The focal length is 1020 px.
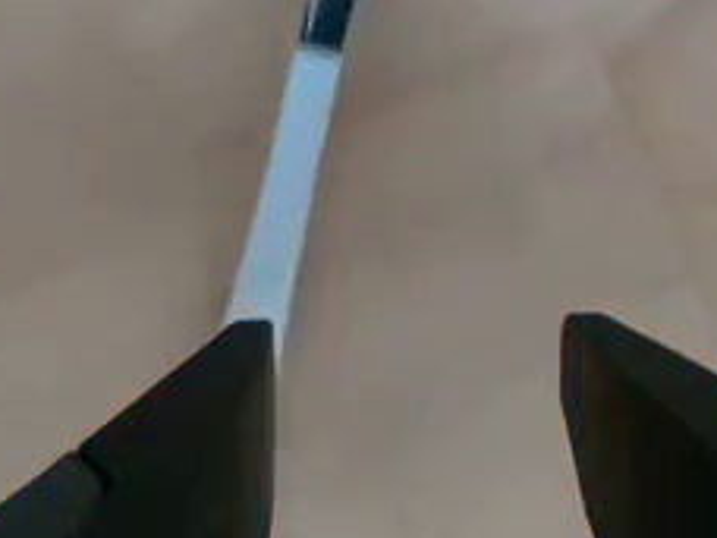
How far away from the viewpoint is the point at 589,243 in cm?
12.0

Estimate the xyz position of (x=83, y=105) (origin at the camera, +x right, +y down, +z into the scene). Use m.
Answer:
(-0.031, -0.018, 0.112)

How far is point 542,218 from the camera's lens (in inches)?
4.67

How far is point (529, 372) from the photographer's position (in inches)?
4.94

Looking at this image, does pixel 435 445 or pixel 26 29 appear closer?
pixel 26 29

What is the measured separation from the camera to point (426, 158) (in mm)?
116

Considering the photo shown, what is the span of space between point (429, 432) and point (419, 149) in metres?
0.036

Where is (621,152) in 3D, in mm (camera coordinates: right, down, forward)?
(30, -13, 116)

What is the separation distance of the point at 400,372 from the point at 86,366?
0.038 meters

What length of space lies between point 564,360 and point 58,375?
0.060m

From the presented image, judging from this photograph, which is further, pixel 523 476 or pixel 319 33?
pixel 523 476

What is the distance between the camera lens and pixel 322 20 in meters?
0.109

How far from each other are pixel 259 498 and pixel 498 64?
5.3cm

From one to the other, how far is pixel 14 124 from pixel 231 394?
47 mm

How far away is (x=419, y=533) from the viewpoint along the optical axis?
0.133 m

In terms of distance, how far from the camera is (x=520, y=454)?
0.129m

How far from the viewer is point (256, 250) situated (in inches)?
4.66

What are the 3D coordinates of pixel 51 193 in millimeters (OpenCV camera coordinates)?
(-35, -9, 115)

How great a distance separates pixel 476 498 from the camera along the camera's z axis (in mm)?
132
